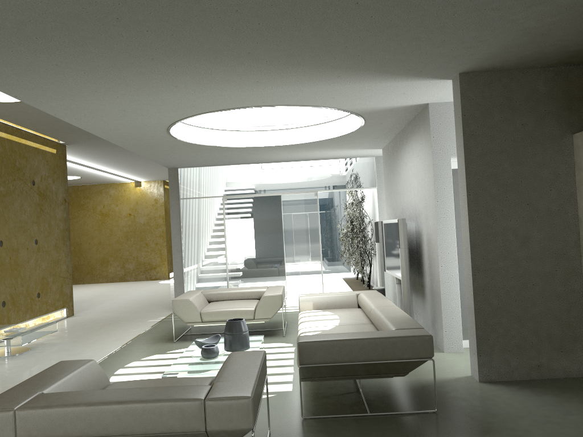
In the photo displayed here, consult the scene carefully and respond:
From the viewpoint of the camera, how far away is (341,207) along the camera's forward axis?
15560 mm

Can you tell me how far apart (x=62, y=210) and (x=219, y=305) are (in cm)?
444

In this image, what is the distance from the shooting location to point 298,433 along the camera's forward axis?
11.4ft

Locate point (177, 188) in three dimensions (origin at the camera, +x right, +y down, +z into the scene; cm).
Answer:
(-214, -56, 951)

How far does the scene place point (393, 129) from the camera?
6.89 metres

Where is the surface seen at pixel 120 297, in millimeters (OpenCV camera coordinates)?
(-4187, 1930, 12356)

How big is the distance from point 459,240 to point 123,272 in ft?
44.0

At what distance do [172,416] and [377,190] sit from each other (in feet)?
24.2

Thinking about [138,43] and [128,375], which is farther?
[128,375]

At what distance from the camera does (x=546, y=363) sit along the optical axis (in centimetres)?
437

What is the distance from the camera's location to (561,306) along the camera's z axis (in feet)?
14.3

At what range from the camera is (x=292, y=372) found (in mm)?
5000

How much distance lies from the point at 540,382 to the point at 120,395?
11.3 ft

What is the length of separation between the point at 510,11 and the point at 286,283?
6874 millimetres

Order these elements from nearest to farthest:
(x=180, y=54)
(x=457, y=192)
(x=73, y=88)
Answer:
(x=180, y=54), (x=73, y=88), (x=457, y=192)

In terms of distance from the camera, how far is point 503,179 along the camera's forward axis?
4406 mm

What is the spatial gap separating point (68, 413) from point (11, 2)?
2177mm

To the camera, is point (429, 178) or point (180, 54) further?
point (429, 178)

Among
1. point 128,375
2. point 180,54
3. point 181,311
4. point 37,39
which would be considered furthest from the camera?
point 181,311

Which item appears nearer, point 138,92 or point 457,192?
point 138,92

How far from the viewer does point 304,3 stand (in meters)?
2.89

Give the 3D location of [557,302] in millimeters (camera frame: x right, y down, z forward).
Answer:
(2305, 732, 4372)

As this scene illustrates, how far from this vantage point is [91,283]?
1668 cm
